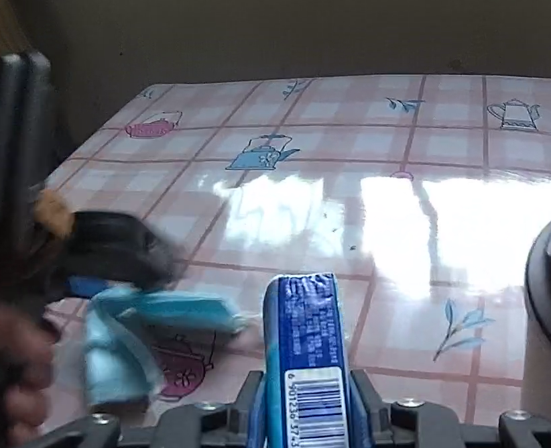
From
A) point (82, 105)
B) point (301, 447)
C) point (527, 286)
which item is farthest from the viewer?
point (82, 105)

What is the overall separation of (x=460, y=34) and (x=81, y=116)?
1.017 m

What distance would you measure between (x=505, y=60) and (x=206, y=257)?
0.943 metres

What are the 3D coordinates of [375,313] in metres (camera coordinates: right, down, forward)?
(0.056, 0.050, 0.275)

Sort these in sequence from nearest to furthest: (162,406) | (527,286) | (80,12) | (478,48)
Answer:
(527,286) → (162,406) → (478,48) → (80,12)

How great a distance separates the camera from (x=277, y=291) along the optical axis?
0.144 meters

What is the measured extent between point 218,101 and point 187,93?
0.069 m

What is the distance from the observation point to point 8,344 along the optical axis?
16.2 centimetres

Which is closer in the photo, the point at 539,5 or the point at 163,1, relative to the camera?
the point at 539,5

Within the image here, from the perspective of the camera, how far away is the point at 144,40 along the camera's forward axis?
3.793ft

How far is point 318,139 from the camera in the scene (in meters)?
0.449

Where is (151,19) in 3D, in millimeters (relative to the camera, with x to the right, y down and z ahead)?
(-304, -500, 1121)

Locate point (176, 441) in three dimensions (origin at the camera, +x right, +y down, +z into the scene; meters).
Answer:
(-0.017, 0.037, 0.079)

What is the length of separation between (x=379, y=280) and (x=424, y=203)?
0.270ft

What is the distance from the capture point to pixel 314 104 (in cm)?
51.3

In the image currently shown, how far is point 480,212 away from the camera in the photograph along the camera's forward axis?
0.324m

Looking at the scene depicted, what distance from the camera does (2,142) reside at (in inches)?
5.87

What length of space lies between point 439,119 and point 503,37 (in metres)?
0.711

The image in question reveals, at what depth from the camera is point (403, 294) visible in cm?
28.1

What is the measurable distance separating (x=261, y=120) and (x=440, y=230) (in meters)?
0.249

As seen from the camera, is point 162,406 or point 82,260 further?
point 162,406

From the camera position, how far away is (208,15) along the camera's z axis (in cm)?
109.0
